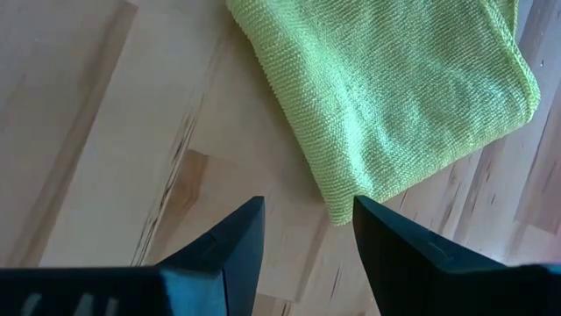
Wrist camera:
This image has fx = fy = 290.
alignment offset from the gripper's centerline to the lime towel at (401, 80) (centimeters; use signs: + is right and up) = 5.9, 4.0
the lime towel at (401, 80) approach-axis distance ahead of gripper (centimeters) = 7.7
